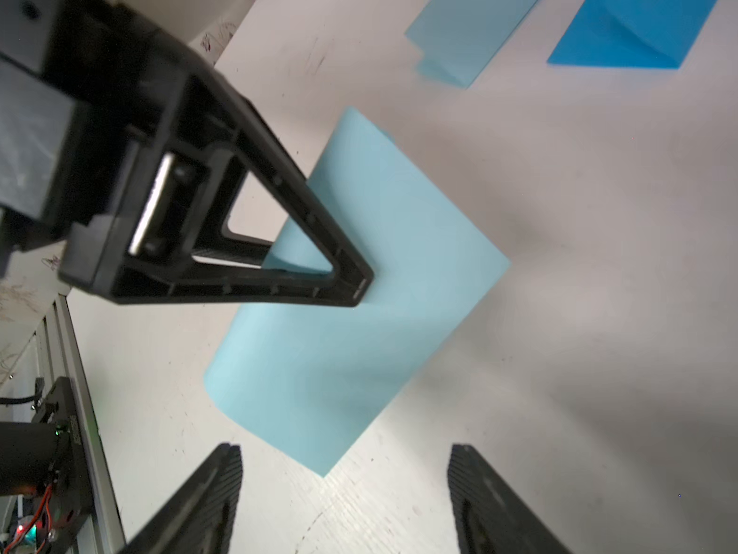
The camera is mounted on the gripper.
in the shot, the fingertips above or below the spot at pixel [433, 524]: above
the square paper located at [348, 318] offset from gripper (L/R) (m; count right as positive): +0.003
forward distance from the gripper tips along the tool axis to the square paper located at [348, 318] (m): 0.043
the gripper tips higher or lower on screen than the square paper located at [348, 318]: lower
